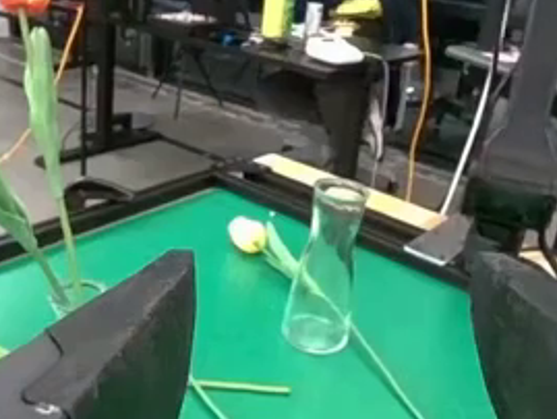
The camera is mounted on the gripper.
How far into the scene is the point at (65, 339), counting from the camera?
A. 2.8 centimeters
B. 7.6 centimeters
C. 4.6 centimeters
B.
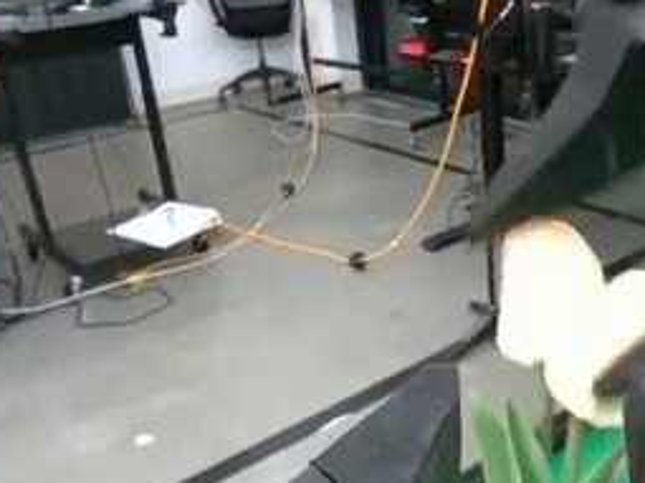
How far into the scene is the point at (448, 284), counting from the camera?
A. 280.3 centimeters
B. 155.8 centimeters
A.
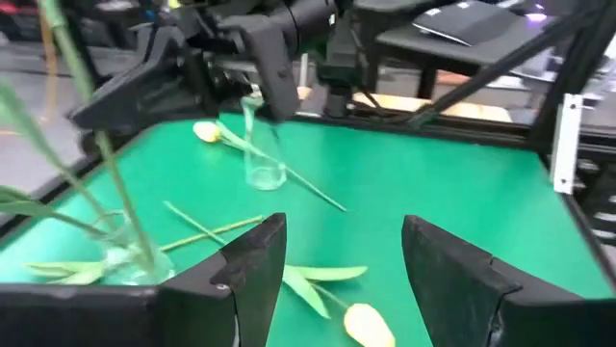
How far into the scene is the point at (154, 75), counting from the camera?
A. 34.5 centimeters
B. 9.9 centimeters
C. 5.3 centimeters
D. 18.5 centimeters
D.
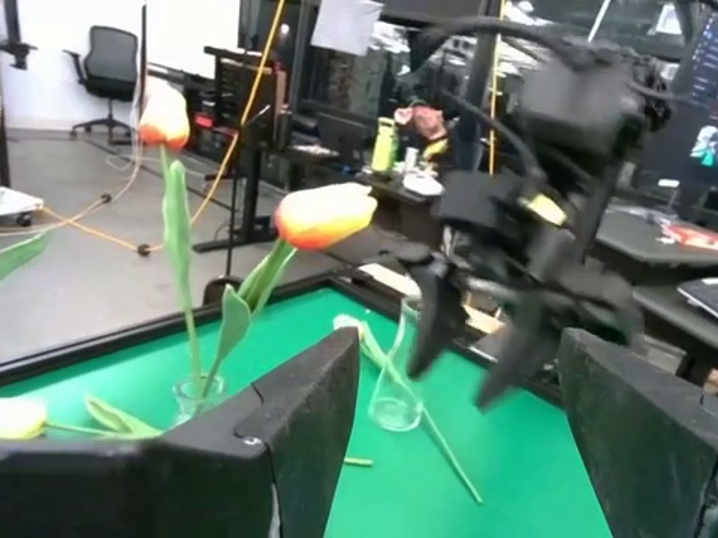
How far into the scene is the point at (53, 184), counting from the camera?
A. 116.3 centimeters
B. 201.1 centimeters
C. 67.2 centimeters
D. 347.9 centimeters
D.
